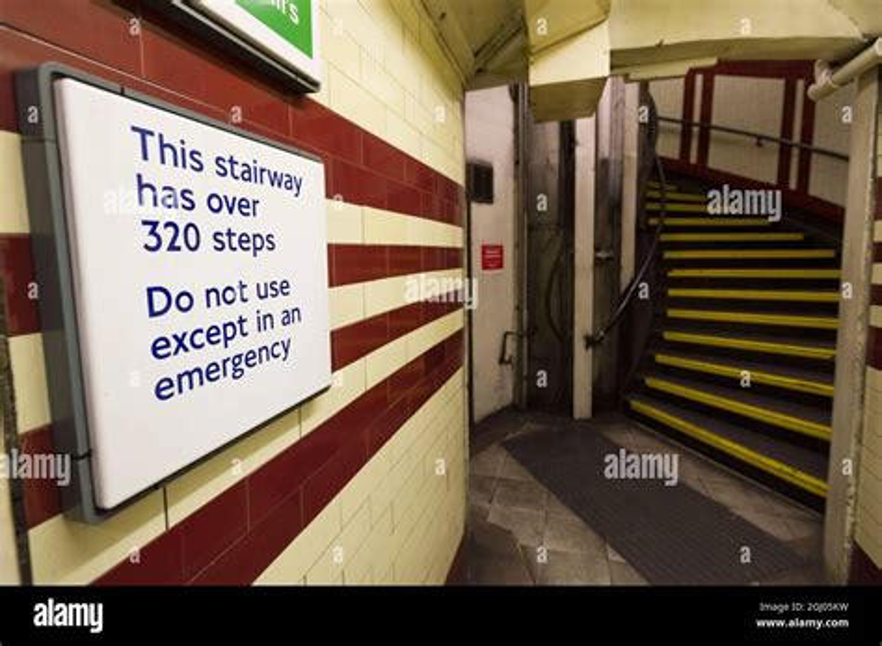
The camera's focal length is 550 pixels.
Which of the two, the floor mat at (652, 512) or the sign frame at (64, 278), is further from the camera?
the floor mat
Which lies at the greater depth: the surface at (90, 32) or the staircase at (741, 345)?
the staircase at (741, 345)
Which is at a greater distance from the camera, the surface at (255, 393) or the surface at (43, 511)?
the surface at (255, 393)
